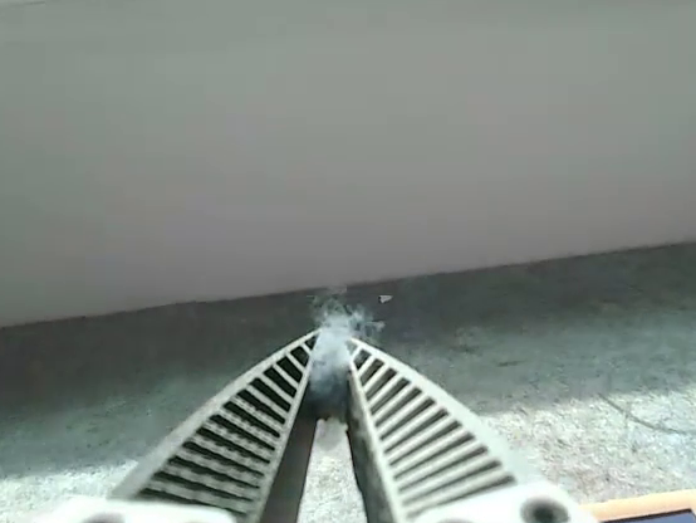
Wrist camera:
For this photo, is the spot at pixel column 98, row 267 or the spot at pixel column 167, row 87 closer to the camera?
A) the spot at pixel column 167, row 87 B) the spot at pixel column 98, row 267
A) the spot at pixel column 167, row 87

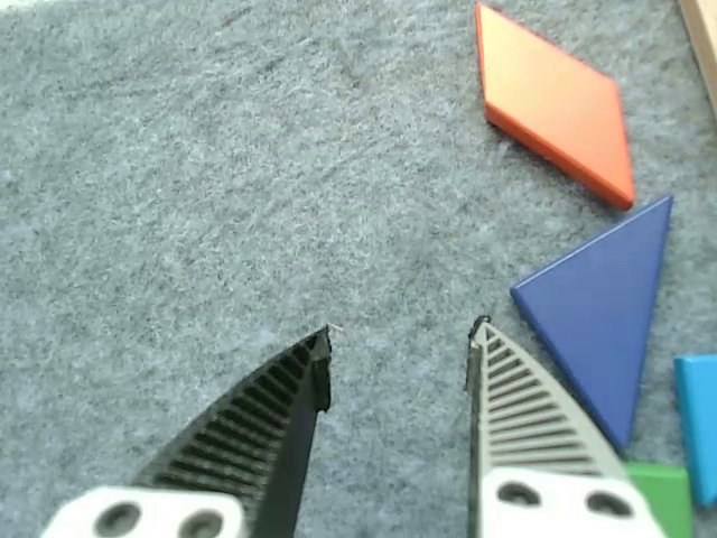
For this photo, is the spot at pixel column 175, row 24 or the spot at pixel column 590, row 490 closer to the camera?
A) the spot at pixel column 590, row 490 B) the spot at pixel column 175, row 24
A) the spot at pixel column 590, row 490

